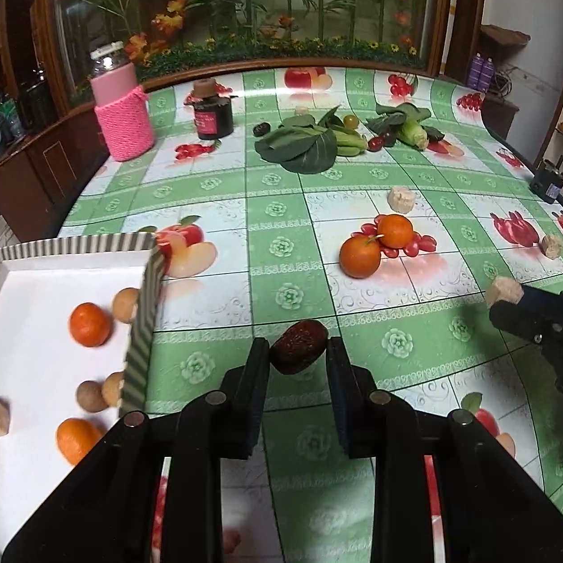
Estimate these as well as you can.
The pink knitted jar located at (x=122, y=115) never gets reached by a sideways scan starting at the image centre if the scan goes which way, left or right?
right
For a vector drawn from the pink knitted jar located at (x=122, y=115) to the dark red wrinkled fruit located at (x=297, y=346) in image coordinates, does its horizontal component point right or left?
right
Suppose a haze effect is added that grows stronger toward the bottom of the picture; which of the pink knitted jar located at (x=122, y=115) or the dark red wrinkled fruit located at (x=297, y=346) looks hazier?
the dark red wrinkled fruit
